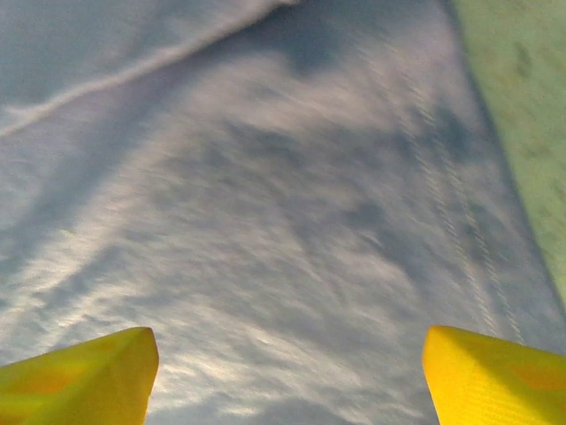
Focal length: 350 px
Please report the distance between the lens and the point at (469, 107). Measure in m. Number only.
0.099
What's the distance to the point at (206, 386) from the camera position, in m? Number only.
0.157
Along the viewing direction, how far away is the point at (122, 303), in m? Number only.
0.156
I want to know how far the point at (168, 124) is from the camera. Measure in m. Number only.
0.125
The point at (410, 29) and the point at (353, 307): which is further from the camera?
point at (353, 307)
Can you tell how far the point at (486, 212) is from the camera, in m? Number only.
0.105
